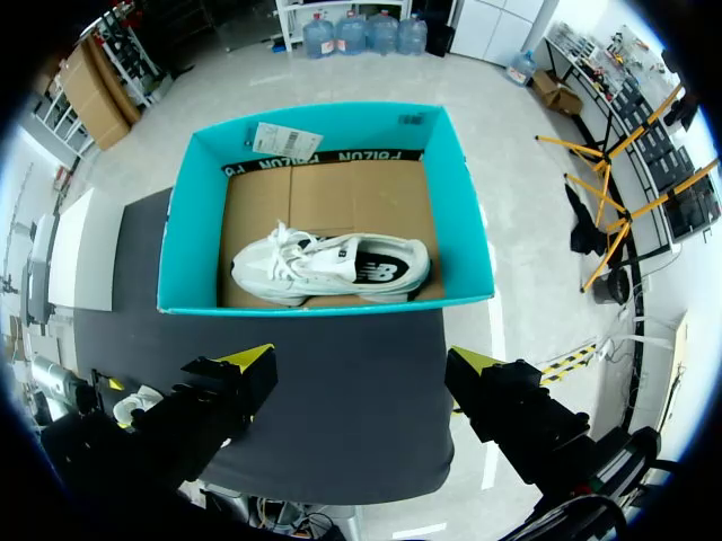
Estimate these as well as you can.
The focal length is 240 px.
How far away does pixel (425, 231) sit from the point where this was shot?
The scene depth at pixel (425, 231) is 39.9 centimetres.
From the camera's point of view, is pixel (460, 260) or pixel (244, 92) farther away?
Comparing pixel (244, 92) with pixel (460, 260), the object at greater depth is pixel (244, 92).
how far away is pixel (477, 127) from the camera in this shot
The range from the camera to pixel (477, 127) is 142.5 centimetres.
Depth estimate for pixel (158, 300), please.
Along the camera's viewing axis, pixel (158, 300) is 21.6 centimetres out.
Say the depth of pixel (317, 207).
In this image, the depth of pixel (317, 207) is roughly 40.8 centimetres.
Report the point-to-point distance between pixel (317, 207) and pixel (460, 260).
Measured point to point, pixel (317, 207) and pixel (460, 260) are 25.4 centimetres apart.
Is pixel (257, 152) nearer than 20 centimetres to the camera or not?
No.
